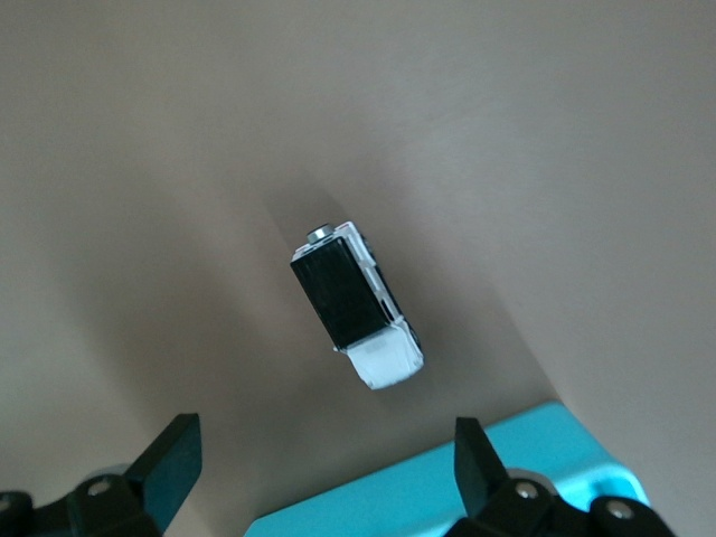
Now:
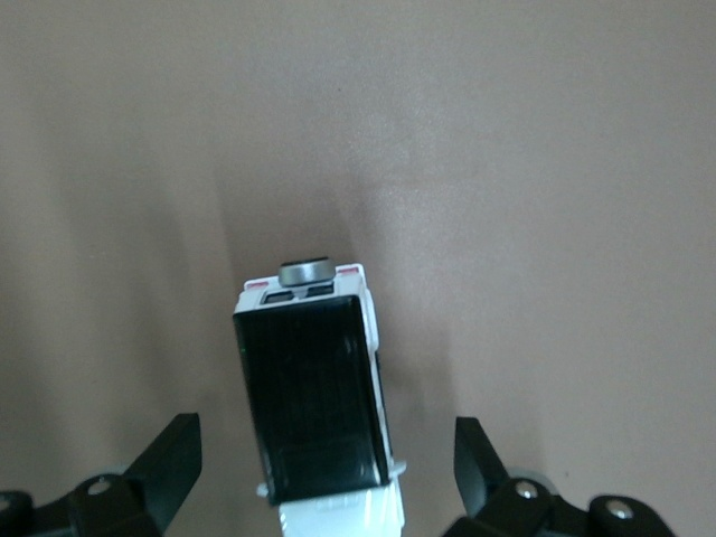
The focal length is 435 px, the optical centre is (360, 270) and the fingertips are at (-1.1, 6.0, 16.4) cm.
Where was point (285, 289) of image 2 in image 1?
[312, 245]
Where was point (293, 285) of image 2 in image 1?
[315, 242]
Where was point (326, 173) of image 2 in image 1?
[339, 169]
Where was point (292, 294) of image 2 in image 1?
[314, 246]
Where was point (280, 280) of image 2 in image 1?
[309, 242]
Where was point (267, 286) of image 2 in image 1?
[305, 247]
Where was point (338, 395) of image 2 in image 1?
[347, 285]
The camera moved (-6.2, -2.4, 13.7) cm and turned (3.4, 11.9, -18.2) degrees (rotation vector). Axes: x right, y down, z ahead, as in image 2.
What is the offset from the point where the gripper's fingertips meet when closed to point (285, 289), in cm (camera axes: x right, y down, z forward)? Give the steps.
In image 1: (312, 245)
Lens distortion: small
Corrected for the turn = (312, 245) rotated by (-3.4, -11.9, 18.2) degrees = (226, 241)
Parallax in x = 226 - 285 = -59 px
Pixels from centre = 226 - 360 = -134 px
Depth = (focal length * move right - pixels from centre * move ahead) / parallax = (435 * (-6.2) - (-134) * 13.7) / (-59) = (-2697 - (-1835.8)) / (-59) = -861.2 / (-59) = 14.6 cm
Right of the camera = (x - centre x) * depth / focal length = (285 - 360) * 14.6 / 435 = -2.5 cm
Down from the camera = (y - centre y) * depth / focal length = (289 - 270) * 14.6 / 435 = 0.6 cm
Offset = (right, down, depth) - fingertips = (-2.5, 0.6, 14.6) - (-1.1, 6.0, 16.4) = (-1.4, -5.4, -1.8) cm
If I closed now, would that point be between the fingertips? no
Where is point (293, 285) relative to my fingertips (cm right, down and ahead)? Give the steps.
In image 1: (315, 242)
Lens distortion: small
Corrected for the turn = (315, 242) rotated by (-3.4, -11.9, 18.2) degrees = (230, 239)
Parallax in x = 230 - 293 = -63 px
Pixels from centre = 230 - 360 = -130 px
Depth = (focal length * move right - pixels from centre * move ahead) / parallax = (435 * (-6.2) - (-130) * 13.7) / (-63) = (-2697 - (-1781)) / (-63) = -916 / (-63) = 14.5 cm
Right of the camera = (x - centre x) * depth / focal length = (293 - 360) * 14.5 / 435 = -2.2 cm
Down from the camera = (y - centre y) * depth / focal length = (285 - 270) * 14.5 / 435 = 0.5 cm
Offset = (right, down, depth) - fingertips = (-2.2, 0.5, 14.5) - (-1.1, 6.0, 16.4) = (-1.1, -5.5, -1.9) cm
If I closed now, would that point be between the fingertips? no
